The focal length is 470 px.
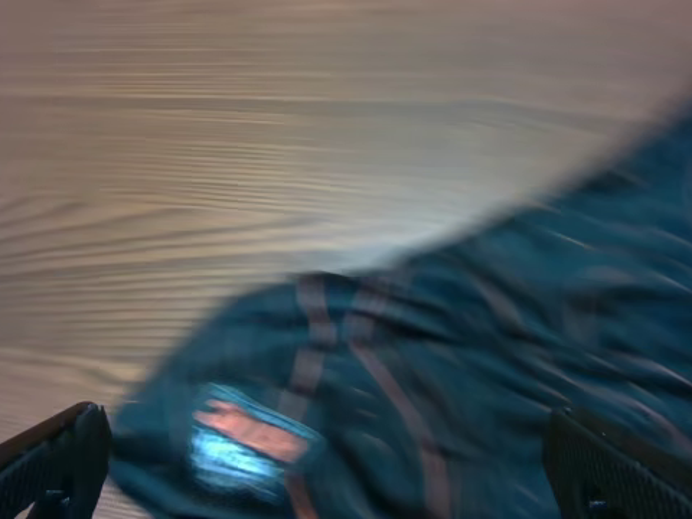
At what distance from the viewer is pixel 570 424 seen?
0.293 feet

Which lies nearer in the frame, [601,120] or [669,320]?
[669,320]

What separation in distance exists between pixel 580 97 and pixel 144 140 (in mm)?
335

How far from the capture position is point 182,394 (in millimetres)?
326

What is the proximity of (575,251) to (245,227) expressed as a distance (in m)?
0.235

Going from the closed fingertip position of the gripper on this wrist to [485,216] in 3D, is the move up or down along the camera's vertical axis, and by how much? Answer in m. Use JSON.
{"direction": "up", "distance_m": 0.065}

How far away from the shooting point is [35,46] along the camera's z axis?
393mm

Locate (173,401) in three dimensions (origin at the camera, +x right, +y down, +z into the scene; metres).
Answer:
(-0.122, 0.100, 0.325)

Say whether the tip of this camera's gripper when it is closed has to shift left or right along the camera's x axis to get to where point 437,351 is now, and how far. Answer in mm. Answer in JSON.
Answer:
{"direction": "right", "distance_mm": 66}

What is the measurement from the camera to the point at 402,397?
316 mm

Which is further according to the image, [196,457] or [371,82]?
[371,82]

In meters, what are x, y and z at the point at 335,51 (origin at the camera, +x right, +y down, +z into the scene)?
(-0.009, -0.166, 0.371)

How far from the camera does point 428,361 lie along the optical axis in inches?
12.58

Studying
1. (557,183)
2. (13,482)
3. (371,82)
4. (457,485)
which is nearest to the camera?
(13,482)

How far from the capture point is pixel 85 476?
0.085 meters

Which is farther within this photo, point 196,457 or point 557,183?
point 557,183

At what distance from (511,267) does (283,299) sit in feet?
0.528

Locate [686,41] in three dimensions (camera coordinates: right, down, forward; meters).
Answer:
(0.251, -0.161, 0.352)

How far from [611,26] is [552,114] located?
86 mm

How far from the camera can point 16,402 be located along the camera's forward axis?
0.332m

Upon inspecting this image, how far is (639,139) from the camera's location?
34.0 cm

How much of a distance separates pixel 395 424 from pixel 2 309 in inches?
12.15

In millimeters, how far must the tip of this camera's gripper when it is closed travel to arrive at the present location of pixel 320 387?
232

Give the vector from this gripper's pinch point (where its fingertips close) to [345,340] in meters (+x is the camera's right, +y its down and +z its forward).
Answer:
(0.004, 0.022, 0.231)

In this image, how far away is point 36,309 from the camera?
0.345m

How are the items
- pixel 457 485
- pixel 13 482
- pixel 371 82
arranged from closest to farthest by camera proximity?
pixel 13 482 < pixel 457 485 < pixel 371 82

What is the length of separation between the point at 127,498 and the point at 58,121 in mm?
300
